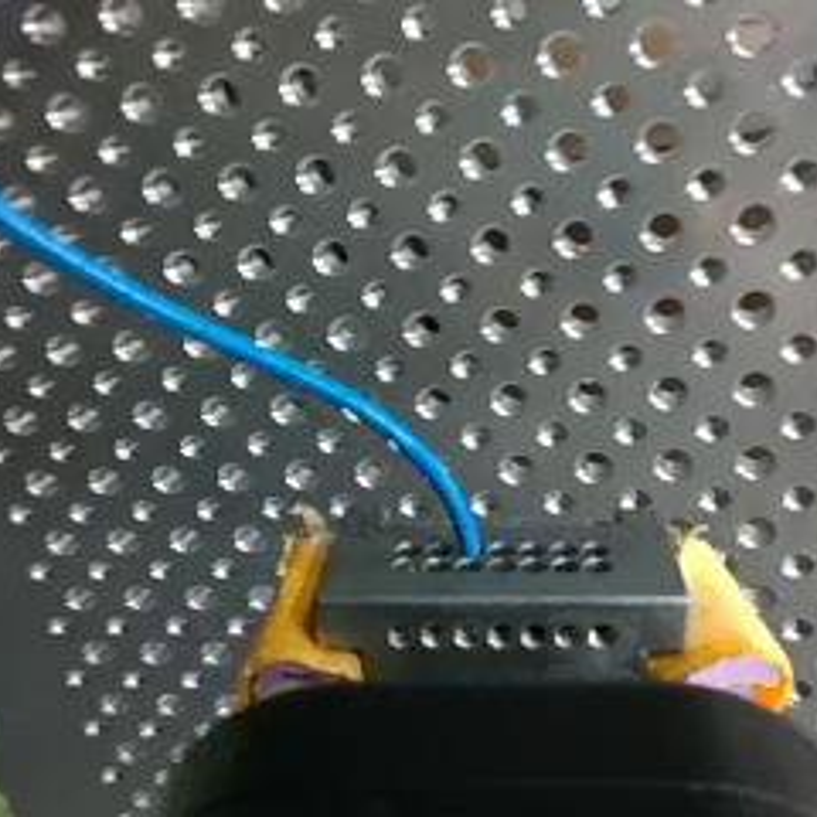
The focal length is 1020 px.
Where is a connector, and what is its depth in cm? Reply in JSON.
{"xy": [508, 621], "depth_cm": 11.3}
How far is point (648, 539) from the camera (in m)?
0.124
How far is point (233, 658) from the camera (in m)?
0.315
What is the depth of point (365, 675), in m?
0.116
